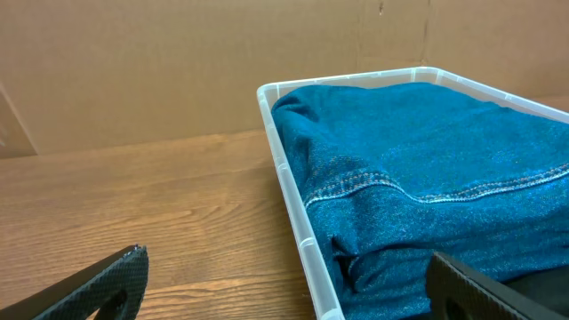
> How far forward until the jaws are level with the blue cloth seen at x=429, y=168? Measure in centimetres.
Around 12.8 cm forward.
> lateral delta fingertips to the blue cloth
Measure in centimetres.
About 11.3 cm right, I think.
